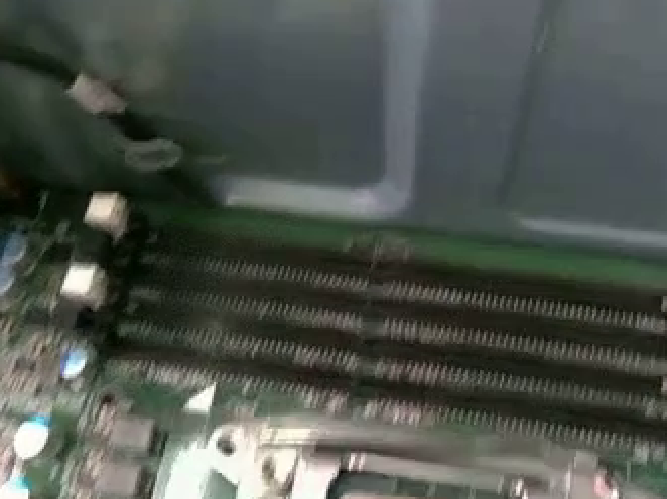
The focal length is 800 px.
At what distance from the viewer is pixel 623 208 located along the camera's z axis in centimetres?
18.8

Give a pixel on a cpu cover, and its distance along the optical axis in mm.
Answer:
[246, 469], 180 mm

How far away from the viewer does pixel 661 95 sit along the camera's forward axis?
152 millimetres

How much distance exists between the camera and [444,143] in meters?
0.18

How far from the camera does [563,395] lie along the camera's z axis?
186 mm

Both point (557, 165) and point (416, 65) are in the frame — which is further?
point (557, 165)

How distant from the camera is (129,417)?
0.626 feet

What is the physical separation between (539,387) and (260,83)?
94mm

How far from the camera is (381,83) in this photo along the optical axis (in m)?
0.17

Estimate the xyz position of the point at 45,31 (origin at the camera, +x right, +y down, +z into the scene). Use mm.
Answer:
(-61, -47, 167)

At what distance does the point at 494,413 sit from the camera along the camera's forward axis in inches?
7.30

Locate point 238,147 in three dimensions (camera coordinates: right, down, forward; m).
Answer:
(-0.024, -0.025, 0.198)

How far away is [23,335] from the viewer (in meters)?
0.20

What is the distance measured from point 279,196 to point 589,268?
0.08 metres

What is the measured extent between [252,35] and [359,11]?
24mm

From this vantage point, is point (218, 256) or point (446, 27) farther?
point (218, 256)

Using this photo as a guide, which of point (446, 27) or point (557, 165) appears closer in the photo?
point (446, 27)
